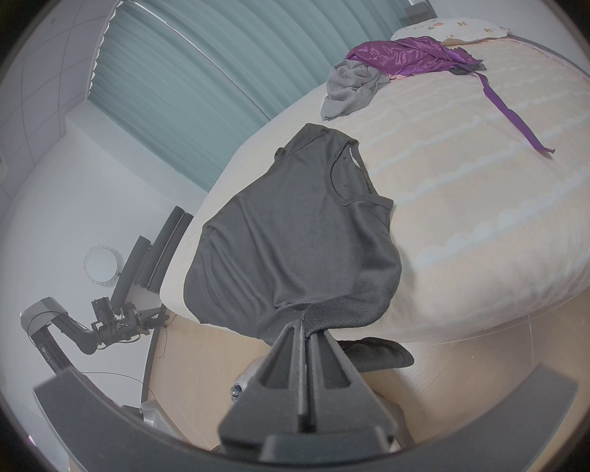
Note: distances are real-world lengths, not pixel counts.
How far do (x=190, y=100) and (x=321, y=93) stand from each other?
1595 millimetres

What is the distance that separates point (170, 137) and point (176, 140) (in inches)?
3.88

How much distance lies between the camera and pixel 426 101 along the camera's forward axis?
218mm

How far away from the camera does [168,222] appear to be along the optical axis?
6.481 ft

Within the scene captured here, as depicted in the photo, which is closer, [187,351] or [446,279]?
[446,279]

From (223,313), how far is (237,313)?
5.3cm

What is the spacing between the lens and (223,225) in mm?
497

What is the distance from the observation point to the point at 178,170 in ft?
7.258

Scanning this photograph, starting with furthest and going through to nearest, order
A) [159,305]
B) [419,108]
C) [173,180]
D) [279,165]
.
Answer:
[173,180], [159,305], [279,165], [419,108]

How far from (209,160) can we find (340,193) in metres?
2.376

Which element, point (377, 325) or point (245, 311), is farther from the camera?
point (245, 311)

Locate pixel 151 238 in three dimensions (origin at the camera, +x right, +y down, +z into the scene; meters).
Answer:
(-1.917, 0.040, 1.857)

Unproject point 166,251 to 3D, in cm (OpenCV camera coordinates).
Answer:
(-166.0, 19.3, 186.8)

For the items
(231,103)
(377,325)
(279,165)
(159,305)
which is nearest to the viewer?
(377,325)

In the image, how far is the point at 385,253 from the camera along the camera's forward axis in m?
0.136

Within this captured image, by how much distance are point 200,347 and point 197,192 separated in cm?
228.4

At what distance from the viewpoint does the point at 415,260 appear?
13.7cm

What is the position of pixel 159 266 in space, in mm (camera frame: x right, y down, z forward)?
(-1690, 381, 1756)

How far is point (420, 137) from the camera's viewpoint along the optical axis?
19.4cm

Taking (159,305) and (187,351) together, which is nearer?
(187,351)

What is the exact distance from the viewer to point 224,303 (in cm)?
30.5

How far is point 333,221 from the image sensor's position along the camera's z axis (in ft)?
0.735

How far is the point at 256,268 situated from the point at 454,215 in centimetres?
28.3
